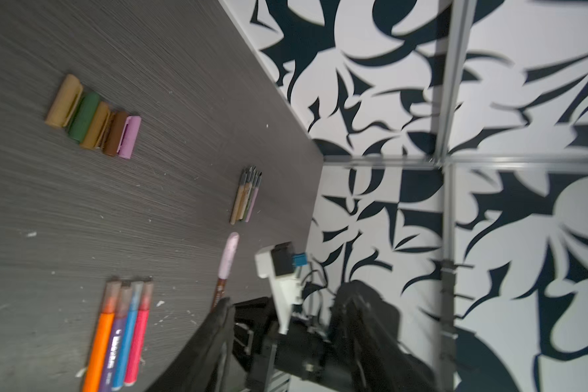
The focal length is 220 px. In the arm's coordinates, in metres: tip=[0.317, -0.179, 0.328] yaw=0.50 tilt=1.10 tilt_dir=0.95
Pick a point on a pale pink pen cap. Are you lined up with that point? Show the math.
Pale pink pen cap: pixel (127, 144)
Where the gripper would land if lowered vertically: (39, 224)
Error right in the image ≈ 0.083 m
Error up in the image ≈ 0.088 m
Image right, in the arm's axes = (cos(yaw), sin(yaw)) = (cos(0.50), sin(0.50)) = (0.878, 0.479)
Image up, in the arm's axes = (-sin(yaw), cos(yaw)) = (-0.479, 0.878)
Move = error right * image right + error up * image up = 0.083 * (0.878, 0.479) + 0.088 * (-0.479, 0.878) = (0.031, 0.117) m
Goal = tip + move = (0.317, -0.179) + (0.031, 0.117) = (0.348, -0.062) m
Length of the move = sqrt(0.031^2 + 0.117^2) = 0.121 m
Lined up (within 0.02 m)? 0.121 >= 0.02, so no
